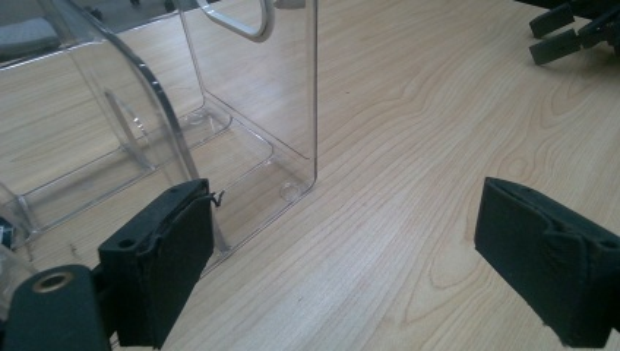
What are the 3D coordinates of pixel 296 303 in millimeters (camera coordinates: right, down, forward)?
(-8, 71, 177)

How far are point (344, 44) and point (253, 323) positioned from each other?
0.333 metres

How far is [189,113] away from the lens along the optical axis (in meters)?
0.294

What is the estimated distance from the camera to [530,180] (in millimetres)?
237

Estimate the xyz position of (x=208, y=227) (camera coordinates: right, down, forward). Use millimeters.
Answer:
(-29, 15, 90)

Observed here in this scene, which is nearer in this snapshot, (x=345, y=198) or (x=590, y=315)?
(x=590, y=315)

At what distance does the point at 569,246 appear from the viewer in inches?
2.46

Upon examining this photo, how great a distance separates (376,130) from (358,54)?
5.41 inches

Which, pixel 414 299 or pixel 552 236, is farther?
pixel 414 299

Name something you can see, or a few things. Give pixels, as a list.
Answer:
- rack (183, 132)

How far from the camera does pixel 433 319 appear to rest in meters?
0.171

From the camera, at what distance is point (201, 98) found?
1.013 feet

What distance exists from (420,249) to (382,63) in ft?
0.764

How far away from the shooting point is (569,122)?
11.25 inches

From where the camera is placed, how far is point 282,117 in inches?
8.62

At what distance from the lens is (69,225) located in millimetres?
211

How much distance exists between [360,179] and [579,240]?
0.590 feet

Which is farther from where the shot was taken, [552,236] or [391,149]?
[391,149]
